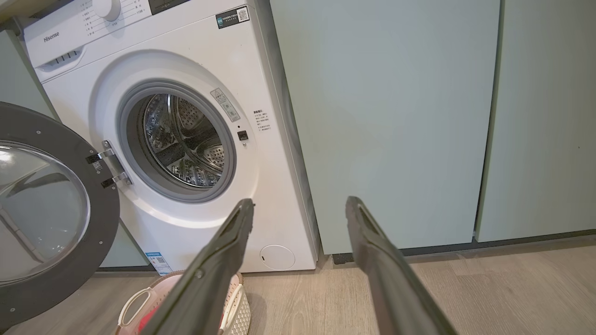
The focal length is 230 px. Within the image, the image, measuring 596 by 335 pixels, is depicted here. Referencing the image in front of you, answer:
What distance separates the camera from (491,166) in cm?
51.6

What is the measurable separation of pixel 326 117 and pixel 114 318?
3.067ft

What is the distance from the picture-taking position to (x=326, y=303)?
0.625 m

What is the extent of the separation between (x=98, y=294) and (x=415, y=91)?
126.1 centimetres

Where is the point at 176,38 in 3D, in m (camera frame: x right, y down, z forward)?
(-0.249, -0.267, 0.460)

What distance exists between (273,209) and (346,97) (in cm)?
34.2

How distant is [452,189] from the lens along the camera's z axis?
1.804 feet

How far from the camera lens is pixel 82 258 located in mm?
538

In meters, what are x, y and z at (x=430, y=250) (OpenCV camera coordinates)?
(0.376, 0.232, 0.639)

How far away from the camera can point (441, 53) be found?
1.416 feet

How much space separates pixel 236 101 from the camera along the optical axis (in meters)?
0.515

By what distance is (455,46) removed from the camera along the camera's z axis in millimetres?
424

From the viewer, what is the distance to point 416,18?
41.2cm

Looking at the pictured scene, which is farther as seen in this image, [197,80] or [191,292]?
[197,80]

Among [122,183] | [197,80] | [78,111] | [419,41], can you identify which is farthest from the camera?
[122,183]

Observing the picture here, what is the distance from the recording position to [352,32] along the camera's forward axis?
43.0 centimetres

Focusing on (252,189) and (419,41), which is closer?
(419,41)

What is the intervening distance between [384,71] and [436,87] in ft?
0.369

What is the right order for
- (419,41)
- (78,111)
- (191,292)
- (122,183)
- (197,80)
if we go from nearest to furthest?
(191,292) → (419,41) → (197,80) → (78,111) → (122,183)

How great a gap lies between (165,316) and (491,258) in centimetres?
87.1

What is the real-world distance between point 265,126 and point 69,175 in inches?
18.60

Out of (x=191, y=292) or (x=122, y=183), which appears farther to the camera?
(x=122, y=183)

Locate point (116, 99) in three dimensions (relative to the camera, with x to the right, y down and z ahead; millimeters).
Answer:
(-454, -172, 557)
